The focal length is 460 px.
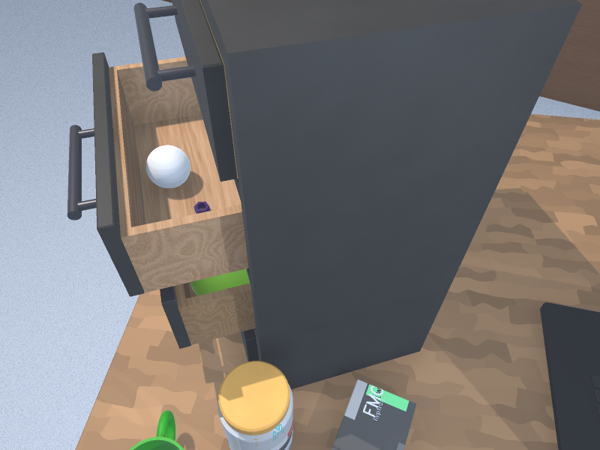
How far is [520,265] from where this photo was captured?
2.337ft

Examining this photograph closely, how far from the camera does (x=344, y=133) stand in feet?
0.960

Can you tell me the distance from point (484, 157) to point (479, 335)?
14.25 inches

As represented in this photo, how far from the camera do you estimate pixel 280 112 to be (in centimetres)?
26.6

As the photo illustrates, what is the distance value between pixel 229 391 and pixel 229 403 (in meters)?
0.011

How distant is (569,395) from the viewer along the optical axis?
0.569 m

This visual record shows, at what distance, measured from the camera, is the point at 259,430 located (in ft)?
1.367

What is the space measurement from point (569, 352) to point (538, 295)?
0.095m

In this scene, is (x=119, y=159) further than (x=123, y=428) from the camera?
No

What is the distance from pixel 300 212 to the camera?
336 mm

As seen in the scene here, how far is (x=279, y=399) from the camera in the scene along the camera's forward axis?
0.433 m

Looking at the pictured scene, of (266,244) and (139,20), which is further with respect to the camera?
(139,20)

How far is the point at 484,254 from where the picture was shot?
2.381ft

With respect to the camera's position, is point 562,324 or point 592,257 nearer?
point 562,324

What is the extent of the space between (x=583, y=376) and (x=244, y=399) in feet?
1.442

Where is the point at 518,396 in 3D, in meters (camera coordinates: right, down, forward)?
(0.274, 0.215, 0.579)

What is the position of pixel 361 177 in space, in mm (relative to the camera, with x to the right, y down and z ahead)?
(44, -34, 328)
